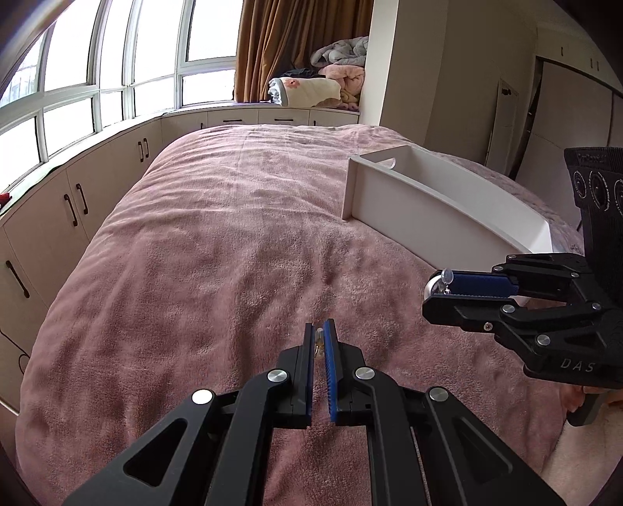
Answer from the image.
Query: Find the distance between pixel (212, 104) and the camera. Reply in plain English.
Result: Approximately 158.1 centimeters.
Query: Check whether the distance from the camera to pixel (168, 295) is below 30 centimeters. True or false?
Result: True
Query: Give the depth of pixel (513, 215) relative to the camera. Reply in plain English.
Result: The camera is 27.9 centimeters from pixel (513, 215).
